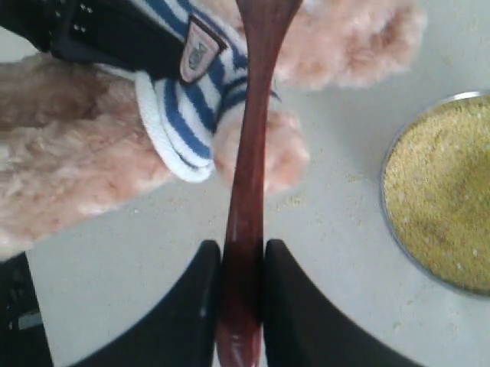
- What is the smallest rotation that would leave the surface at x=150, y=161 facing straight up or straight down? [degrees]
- 54°
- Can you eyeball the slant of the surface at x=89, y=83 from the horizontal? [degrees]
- 16°
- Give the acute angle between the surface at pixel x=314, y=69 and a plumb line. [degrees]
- 34°
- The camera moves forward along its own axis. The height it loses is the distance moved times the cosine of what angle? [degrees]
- 19°
